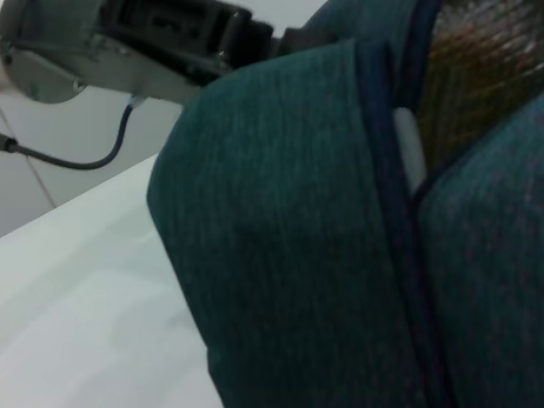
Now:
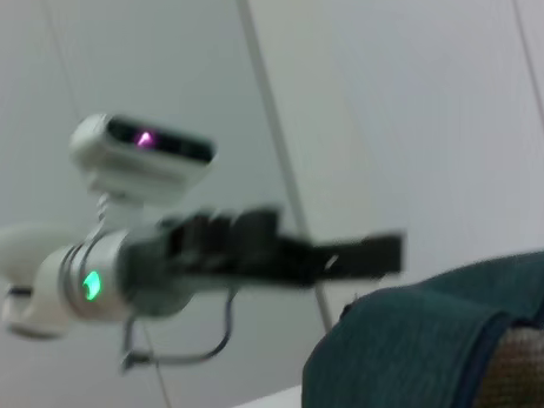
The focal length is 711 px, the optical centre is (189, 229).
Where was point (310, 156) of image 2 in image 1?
out of view
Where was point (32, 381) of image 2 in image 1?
out of view
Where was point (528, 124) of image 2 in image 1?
out of view
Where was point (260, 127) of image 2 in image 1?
out of view
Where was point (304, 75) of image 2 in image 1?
out of view
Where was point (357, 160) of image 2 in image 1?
out of view
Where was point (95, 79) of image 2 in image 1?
out of view
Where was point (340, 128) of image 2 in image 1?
out of view
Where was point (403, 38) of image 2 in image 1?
out of view
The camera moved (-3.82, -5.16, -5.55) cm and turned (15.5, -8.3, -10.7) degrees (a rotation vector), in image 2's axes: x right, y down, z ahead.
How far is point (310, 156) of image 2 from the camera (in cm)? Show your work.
Match in image 1: out of view, so can't triangulate
Depth by eye ≈ 127.0 cm
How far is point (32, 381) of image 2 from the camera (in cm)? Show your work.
Match in image 1: out of view, so can't triangulate
Depth by eye ≈ 146.0 cm
